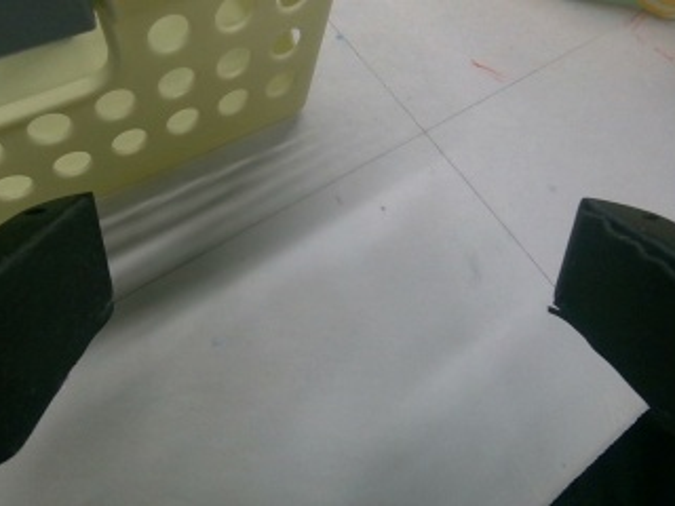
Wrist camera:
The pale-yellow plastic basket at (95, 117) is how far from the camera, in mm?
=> 105 mm
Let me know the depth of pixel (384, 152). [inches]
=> 6.2 in
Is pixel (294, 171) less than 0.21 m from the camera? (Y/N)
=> Y
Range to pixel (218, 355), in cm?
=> 12.3 cm
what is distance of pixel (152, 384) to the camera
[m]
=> 0.117 m
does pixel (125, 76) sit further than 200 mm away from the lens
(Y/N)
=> N
